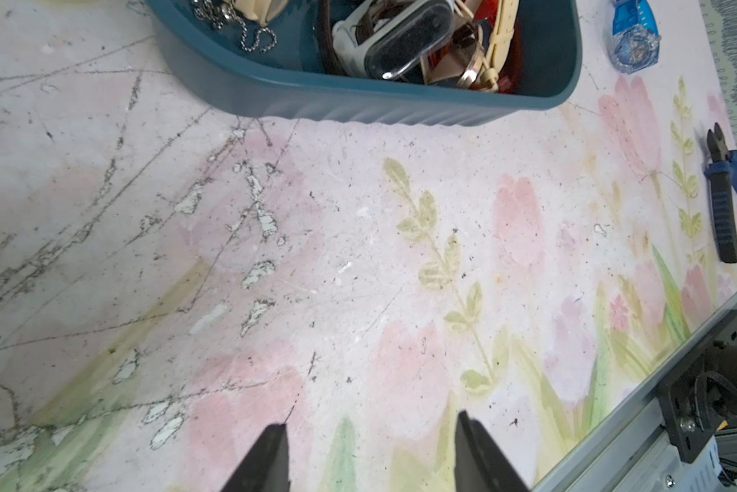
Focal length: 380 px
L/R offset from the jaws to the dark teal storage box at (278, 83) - 3.5 cm to the left.
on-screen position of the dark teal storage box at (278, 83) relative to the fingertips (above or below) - Above.
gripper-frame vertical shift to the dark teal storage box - 7.1 cm up.
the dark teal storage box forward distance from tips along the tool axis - 8.4 cm.
